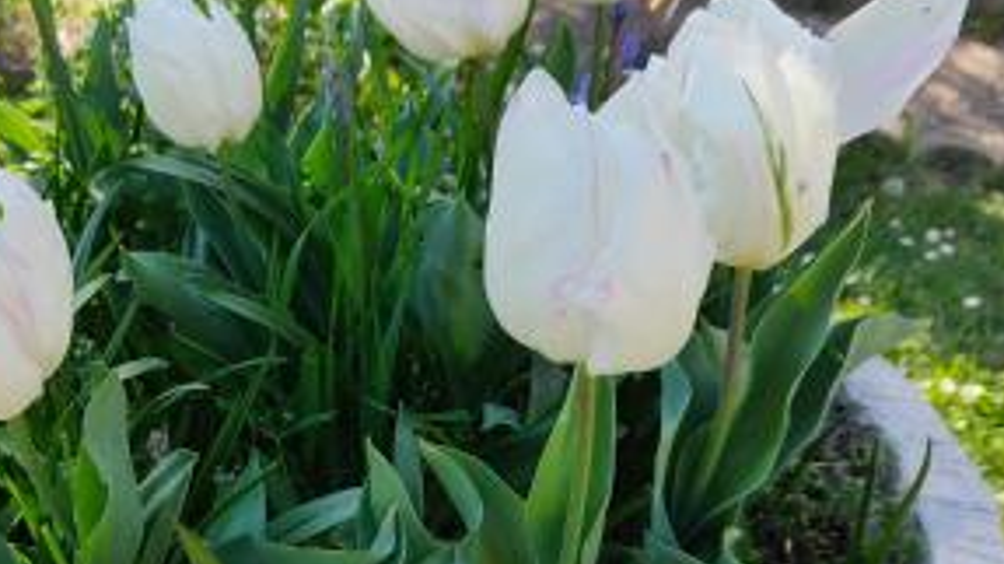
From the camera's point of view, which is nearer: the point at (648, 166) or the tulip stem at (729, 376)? point at (648, 166)
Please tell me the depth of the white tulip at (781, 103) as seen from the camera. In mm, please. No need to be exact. 747
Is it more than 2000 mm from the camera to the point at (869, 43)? nope
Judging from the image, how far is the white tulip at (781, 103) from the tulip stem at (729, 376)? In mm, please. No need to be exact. 139
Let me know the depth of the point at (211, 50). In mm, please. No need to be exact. 892
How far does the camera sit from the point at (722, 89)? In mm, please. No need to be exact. 740
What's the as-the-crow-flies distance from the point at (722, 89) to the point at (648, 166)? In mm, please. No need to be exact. 45
